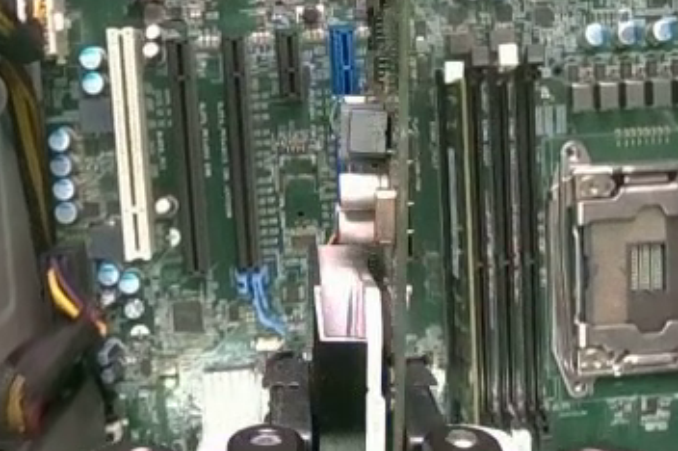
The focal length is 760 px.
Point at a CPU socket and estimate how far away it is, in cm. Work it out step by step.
Position in the image: (646, 238)
Edge pixels: (642, 165), (650, 373)
Apparent size = sqrt((650 - 642)^2 + (373 - 165)^2) = 208 px
True size: about 8.3 cm
Depth = focal length * true size / apparent size = 760 * 8.3 / 208 = 30.3 cm
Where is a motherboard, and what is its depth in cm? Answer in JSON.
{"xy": [611, 54], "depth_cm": 29.0}
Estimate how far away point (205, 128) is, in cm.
28.9
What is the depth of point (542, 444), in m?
0.300
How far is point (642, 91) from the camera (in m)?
0.285
